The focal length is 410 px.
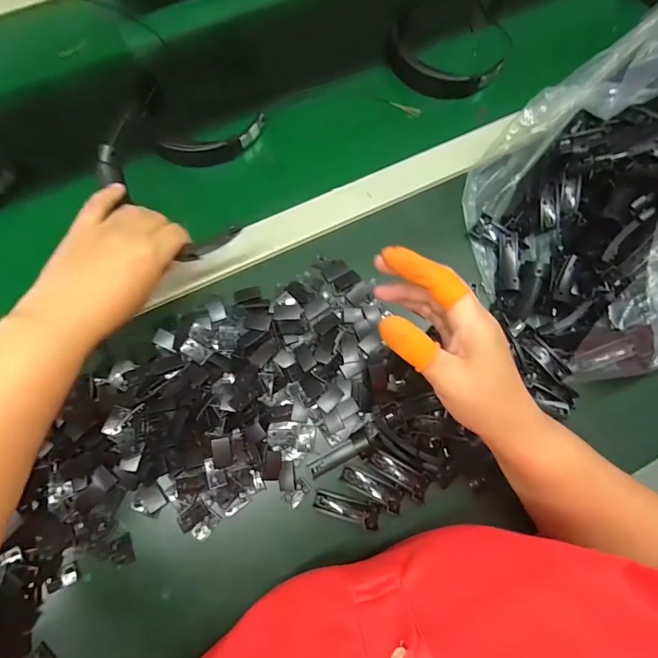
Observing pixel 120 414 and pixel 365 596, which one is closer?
pixel 365 596

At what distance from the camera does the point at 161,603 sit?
1.108 ft

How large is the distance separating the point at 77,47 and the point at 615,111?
59.1 cm

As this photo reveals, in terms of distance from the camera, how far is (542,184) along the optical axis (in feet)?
1.399

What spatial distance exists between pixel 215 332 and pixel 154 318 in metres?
0.061

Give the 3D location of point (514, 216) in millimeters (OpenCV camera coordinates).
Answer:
(196, -118, 430)

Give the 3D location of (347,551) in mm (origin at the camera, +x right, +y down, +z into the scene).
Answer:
(16, 193, 353)

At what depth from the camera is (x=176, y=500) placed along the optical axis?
357 millimetres

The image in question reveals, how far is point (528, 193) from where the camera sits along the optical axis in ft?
1.412

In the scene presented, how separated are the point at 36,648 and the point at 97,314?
27.5 cm

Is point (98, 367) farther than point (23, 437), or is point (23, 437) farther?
point (98, 367)

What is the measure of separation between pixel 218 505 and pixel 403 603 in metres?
0.190

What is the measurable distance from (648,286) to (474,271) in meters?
0.147

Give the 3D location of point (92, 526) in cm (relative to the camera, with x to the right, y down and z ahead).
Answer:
(-20.4, 17.0, 35.1)

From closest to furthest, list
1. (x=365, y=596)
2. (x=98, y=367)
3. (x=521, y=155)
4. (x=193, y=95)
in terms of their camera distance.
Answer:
(x=365, y=596)
(x=98, y=367)
(x=521, y=155)
(x=193, y=95)

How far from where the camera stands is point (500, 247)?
0.422 meters

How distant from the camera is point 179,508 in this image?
354 millimetres

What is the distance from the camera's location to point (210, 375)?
0.377 meters

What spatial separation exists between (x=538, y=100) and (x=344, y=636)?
0.452 m

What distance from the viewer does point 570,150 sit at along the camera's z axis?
0.420m

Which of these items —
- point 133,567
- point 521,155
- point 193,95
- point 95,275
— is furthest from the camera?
point 193,95

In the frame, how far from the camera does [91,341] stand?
288mm

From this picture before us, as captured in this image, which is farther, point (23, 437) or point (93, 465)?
point (93, 465)
